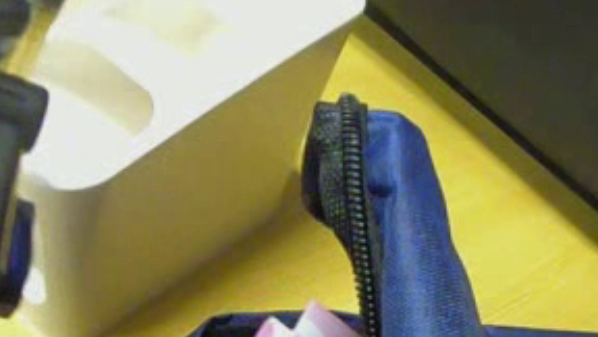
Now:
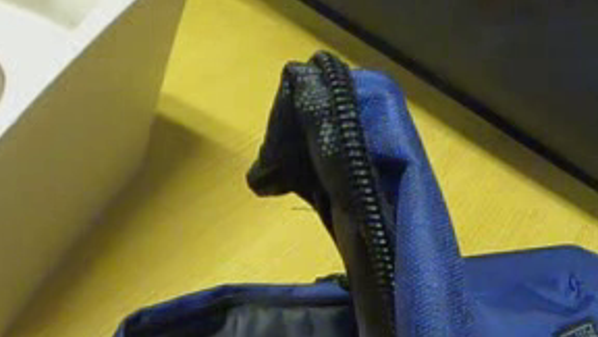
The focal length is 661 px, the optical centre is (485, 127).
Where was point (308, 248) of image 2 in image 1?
hidden
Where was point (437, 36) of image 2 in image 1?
[577, 133]
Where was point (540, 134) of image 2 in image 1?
out of view
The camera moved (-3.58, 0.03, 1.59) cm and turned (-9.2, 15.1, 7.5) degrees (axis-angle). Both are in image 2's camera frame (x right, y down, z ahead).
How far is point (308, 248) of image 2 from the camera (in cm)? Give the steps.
In image 1: hidden, so can't triangulate
Estimated depth ≈ 41.4 cm
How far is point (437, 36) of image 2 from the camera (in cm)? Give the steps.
In image 1: (577, 133)
Lens distortion: too large to triangulate
Estimated depth ≈ 55.1 cm
